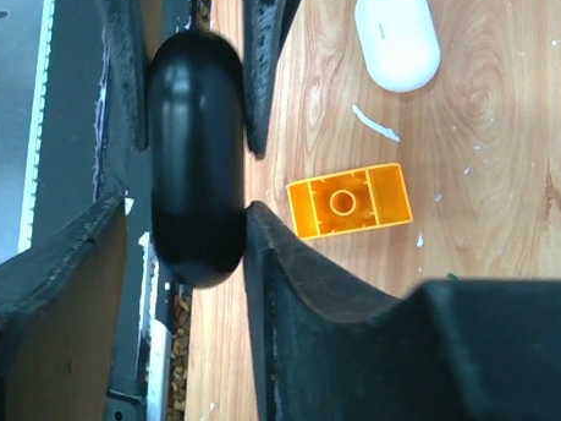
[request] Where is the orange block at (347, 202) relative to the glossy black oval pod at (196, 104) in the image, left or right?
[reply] right
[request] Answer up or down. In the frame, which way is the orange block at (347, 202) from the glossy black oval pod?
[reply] down
